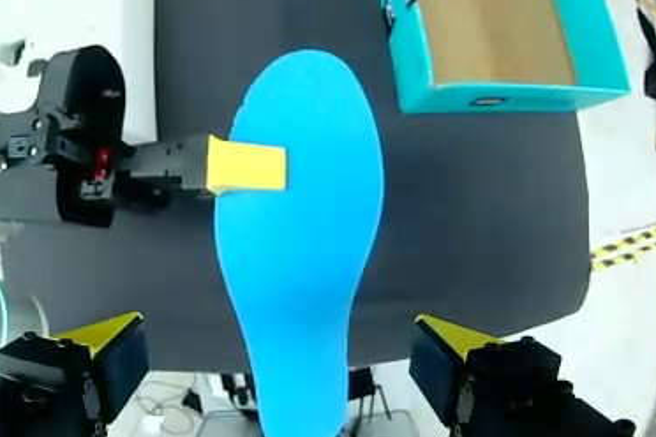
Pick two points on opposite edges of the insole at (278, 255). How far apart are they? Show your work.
True span ≈ 8.0 cm
Opposite edges: (220, 265), (375, 240)
Span in pixels = sqrt((375 - 220)^2 + (265 - 240)^2) = 157 px
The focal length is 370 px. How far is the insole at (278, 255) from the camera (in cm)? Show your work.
Depth = focal length * true span / span in pixels = 370 * 8.0 / 157 = 18.9 cm
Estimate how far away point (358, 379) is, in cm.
117.1
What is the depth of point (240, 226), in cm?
18.4
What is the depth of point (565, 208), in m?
0.55
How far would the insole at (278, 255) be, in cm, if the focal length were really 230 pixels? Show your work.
Depth = focal length * true span / span in pixels = 230 * 8.0 / 157 = 11.7 cm
